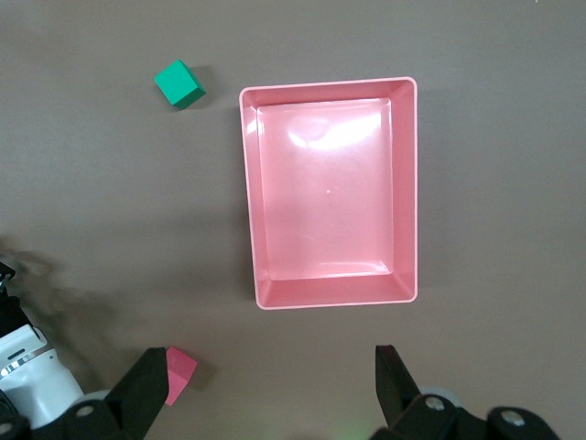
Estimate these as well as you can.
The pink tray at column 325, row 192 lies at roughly 599 mm from the camera.
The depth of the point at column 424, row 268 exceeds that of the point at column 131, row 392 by 504 mm.
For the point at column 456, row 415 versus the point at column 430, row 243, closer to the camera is the point at column 456, row 415.
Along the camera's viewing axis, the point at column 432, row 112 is 572 mm out.
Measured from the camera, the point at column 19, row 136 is 594 mm away.
